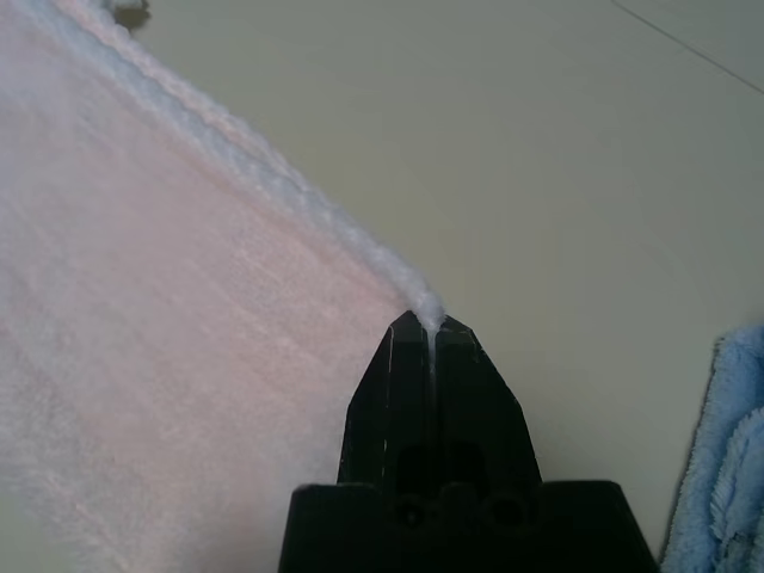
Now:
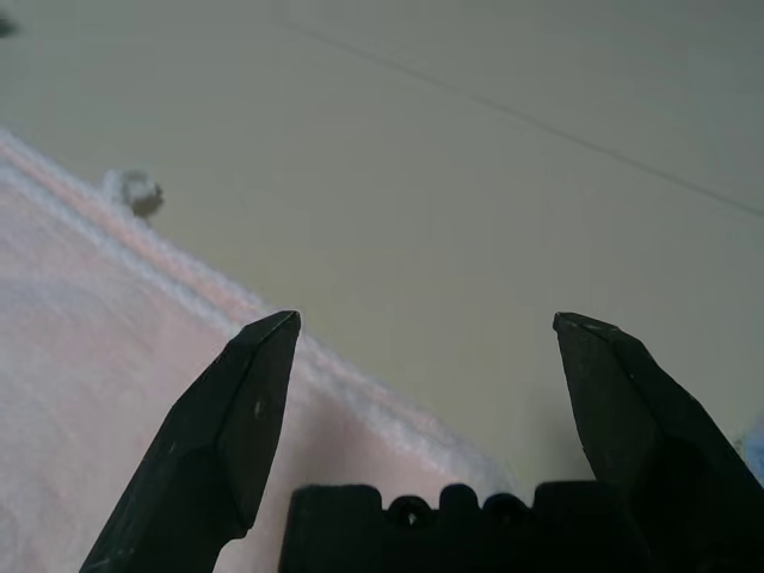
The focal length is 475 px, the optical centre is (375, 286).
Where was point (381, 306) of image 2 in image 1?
[377, 153]
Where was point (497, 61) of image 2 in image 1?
out of view
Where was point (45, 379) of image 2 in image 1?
[14, 178]
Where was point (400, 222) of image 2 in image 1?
[409, 71]
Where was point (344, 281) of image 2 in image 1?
[341, 123]
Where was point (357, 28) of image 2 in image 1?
out of view
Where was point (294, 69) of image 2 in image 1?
out of view
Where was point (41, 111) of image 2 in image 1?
out of view
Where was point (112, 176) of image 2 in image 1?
out of view
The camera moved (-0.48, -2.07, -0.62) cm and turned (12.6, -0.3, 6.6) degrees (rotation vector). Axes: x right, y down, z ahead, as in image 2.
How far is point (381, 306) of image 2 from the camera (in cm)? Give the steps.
In image 1: (377, 153)
Lens distortion: small
Without the rotation = (377, 153) rotated by (-12.6, 0.3, -6.6) degrees = (371, 261)
Disparity in y = 261 − 306 = -45 px
Pixels from centre = 261 − 286 = -25 px
Depth = (focal length × move down − pixels from centre × move ahead) ÷ disparity = (475 × (-2.07) − (-25) × (-0.62)) ÷ (-45) = (-983.25 − 15.5) ÷ (-45) = -998.75 ÷ (-45) = 22.2 cm
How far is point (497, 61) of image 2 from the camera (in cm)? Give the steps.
In image 1: out of view, so can't triangulate
Depth by eye ≈ 45.0 cm
